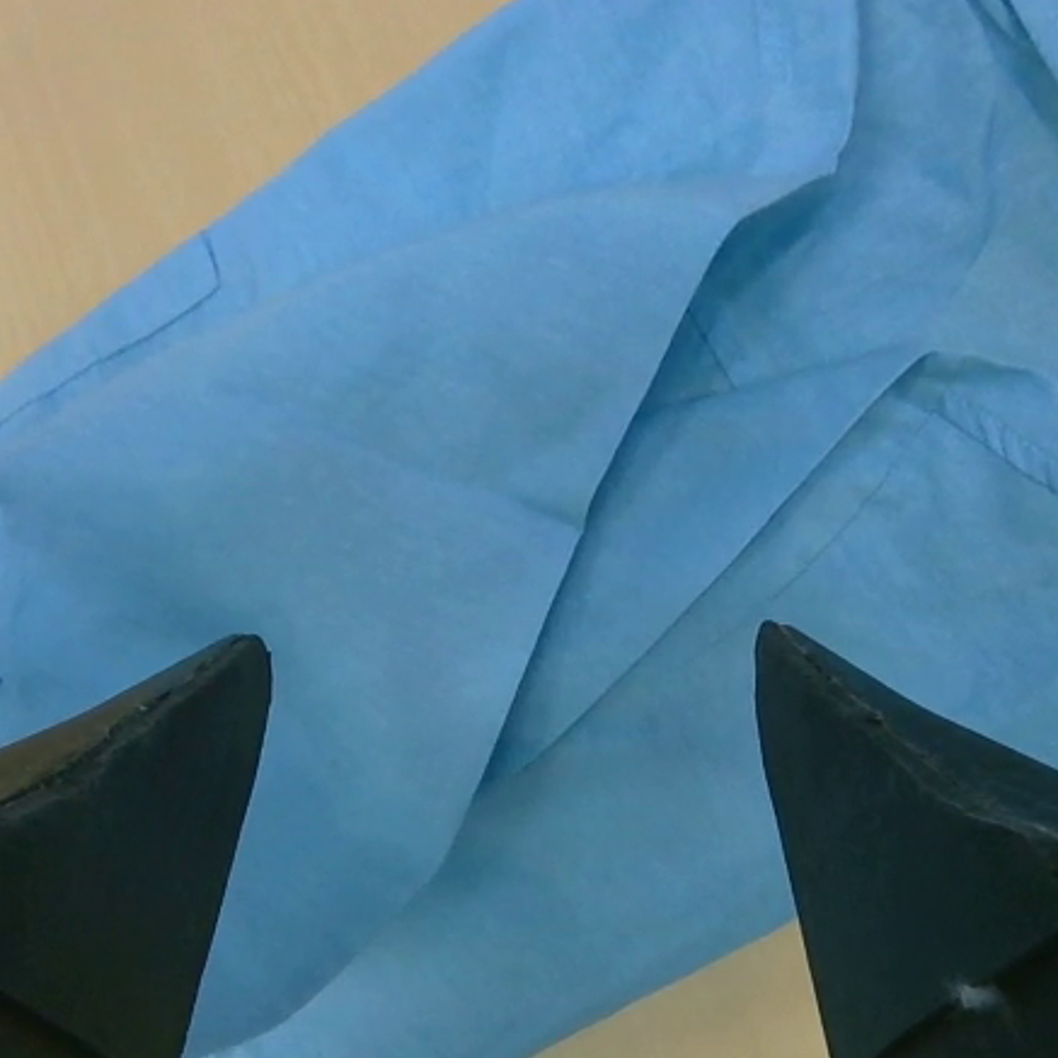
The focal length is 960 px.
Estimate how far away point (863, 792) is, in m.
0.100
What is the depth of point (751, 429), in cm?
23.1
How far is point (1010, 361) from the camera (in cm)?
22.2
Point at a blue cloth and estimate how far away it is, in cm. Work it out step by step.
Location: (846, 294)
Opposite edges: (361, 117), (778, 923)
Size in pixels = √((778 − 361)² + (923 − 117)²) = 907 px
Real size ≈ 24.0 cm
Depth = focal length × real size / size in pixels = 960 × 24.0 / 907 = 25.4 cm
